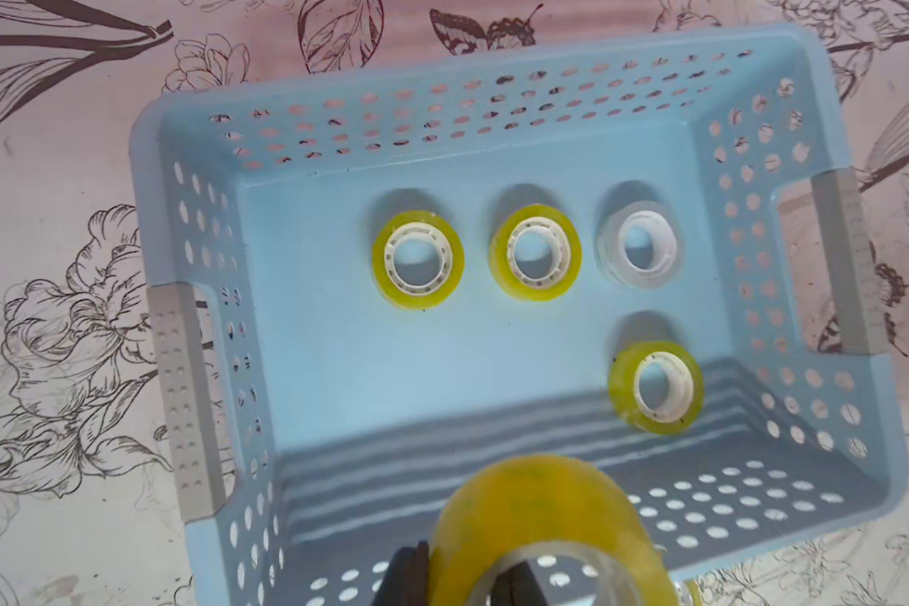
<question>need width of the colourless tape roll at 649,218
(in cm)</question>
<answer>4.8 cm</answer>
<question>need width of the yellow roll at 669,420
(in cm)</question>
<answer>5.2 cm</answer>
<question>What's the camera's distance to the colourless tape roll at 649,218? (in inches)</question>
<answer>11.0 in</answer>
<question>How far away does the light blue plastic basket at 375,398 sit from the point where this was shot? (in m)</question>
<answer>0.264 m</answer>
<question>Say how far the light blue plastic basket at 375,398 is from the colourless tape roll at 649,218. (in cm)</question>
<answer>17.8 cm</answer>
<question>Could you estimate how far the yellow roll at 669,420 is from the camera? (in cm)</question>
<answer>26.7 cm</answer>
